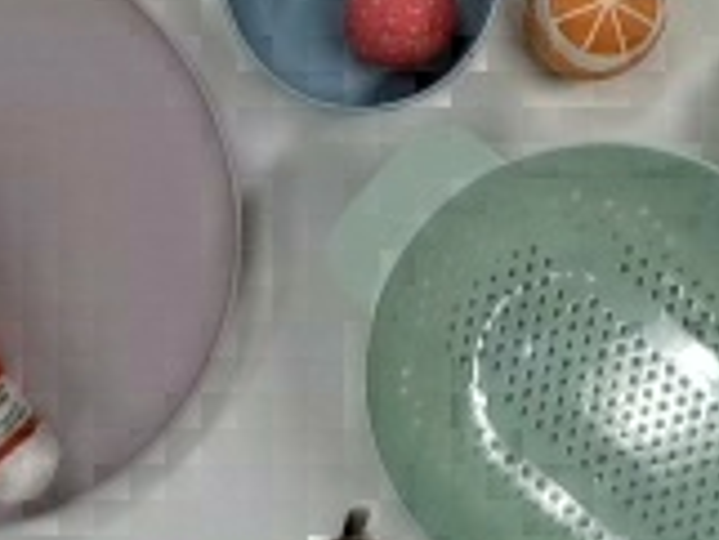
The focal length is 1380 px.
Is the separation between the strainer at <685, 426> and the camera under 100 centimeters? Return a boolean. -> True
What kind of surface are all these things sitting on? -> They are on a plain, pale greyish-white surface.
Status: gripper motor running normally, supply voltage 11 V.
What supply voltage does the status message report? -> The status message reports a supply voltage of 11 V.
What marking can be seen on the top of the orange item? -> It has pale lines spreading out from the middle, like the segments of a cut citrus fruit.
Depth to the surface at <417, 292>, please. Round it. -> 53 centimeters.
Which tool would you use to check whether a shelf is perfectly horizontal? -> A spirit level
Any idea how far the surface at <355, 524> is from the orange slice at <591, 6>? Round it. -> 23 centimeters.
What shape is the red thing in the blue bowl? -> It looks round, like a ball.
Compute the depth of the orange slice at <591, 6> in camera coordinates. Round it. -> 56 centimeters.
